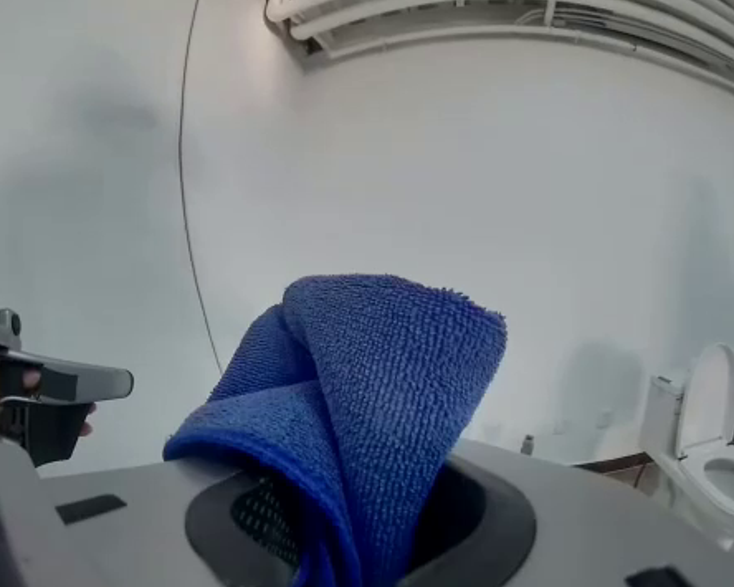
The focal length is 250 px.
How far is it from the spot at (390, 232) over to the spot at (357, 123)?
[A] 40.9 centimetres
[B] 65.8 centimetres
B
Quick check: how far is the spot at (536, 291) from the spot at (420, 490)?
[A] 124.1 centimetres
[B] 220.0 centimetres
A
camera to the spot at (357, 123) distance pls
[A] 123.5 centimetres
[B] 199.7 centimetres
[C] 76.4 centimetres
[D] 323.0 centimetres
A
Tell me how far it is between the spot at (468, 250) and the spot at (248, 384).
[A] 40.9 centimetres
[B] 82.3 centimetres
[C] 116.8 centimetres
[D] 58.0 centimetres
C
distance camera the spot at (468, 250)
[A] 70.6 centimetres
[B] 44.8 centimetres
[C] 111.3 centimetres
C
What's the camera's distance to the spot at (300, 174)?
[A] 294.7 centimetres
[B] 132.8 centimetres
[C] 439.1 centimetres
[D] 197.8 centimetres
B
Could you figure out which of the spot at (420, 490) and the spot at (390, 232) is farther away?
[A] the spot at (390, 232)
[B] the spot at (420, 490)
A
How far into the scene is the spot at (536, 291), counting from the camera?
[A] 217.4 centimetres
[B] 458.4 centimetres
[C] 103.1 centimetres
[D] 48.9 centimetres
C
